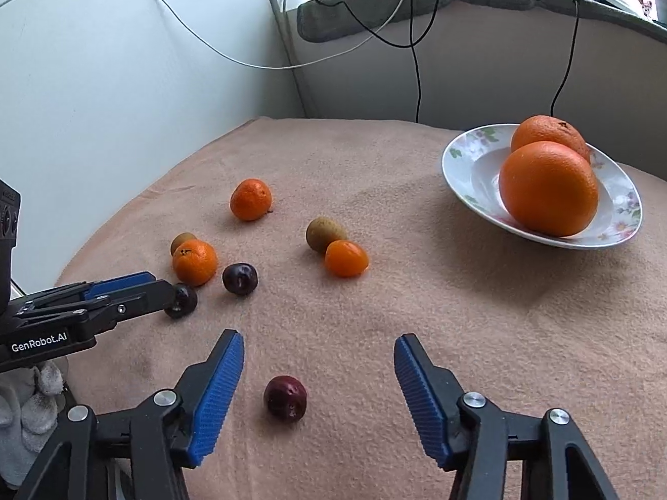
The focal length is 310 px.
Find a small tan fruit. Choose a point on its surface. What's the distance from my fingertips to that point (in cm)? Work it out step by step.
Where the fingertips would meet: at (318, 344), depth ≈ 12.9 cm
Small tan fruit: at (323, 230), depth ≈ 22.0 cm
Forward = object depth - fingertip depth = 22.0 - 12.9 = 9.1 cm
Right of the fingertips ≈ 0.5 cm
Down from the fingertips ≈ -5.7 cm
Distance = √(forward² + right² + down²) = √(9.1² + 0.5² + (-5.7)²) = 10.7 cm
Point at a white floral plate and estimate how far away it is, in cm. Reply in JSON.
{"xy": [475, 157], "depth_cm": 24.4}
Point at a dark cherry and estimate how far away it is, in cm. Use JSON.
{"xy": [284, 394], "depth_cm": 13.9}
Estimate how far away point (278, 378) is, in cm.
14.7
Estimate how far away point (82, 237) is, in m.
0.345
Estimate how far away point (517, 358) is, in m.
0.133
